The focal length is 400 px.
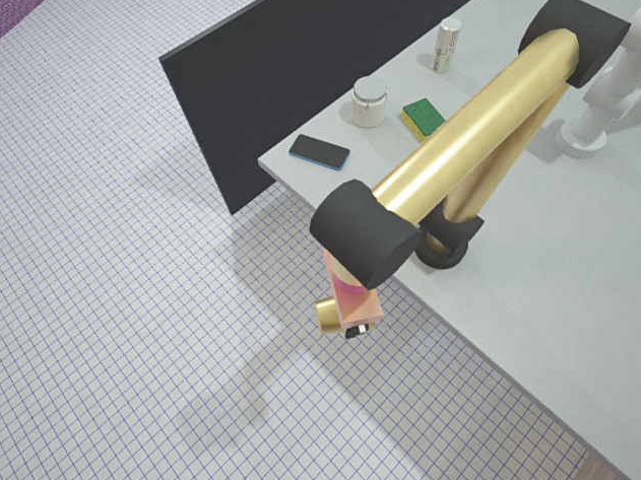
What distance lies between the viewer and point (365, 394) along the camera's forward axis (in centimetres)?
137.0

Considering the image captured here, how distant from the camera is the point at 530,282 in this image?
0.83 metres

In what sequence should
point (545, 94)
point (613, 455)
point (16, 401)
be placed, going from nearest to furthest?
1. point (545, 94)
2. point (613, 455)
3. point (16, 401)

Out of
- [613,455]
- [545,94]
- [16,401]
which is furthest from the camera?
[16,401]

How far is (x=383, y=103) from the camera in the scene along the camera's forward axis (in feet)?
3.23

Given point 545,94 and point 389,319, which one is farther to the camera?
point 389,319

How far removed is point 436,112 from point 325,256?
2.073 ft

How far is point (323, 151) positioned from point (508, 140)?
49.1 centimetres

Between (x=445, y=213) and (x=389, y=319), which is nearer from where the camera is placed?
(x=445, y=213)

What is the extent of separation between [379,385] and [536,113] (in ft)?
3.51

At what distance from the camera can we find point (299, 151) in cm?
100.5

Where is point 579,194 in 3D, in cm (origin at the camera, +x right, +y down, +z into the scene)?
(59.6, -10.5, 92.2)

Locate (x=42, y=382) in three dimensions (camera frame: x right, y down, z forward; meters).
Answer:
(-1.001, 0.512, 1.435)

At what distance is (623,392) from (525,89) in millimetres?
605

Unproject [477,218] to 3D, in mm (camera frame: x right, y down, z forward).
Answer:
(291, -39, 741)

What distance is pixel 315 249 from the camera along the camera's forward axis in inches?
64.43

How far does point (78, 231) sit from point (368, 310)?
1637 millimetres

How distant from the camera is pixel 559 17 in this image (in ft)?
1.60

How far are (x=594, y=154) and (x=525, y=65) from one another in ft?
2.12

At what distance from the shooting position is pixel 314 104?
1.63 m

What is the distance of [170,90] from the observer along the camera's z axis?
210.9cm

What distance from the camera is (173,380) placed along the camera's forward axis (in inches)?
55.85

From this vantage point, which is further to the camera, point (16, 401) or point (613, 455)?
point (16, 401)
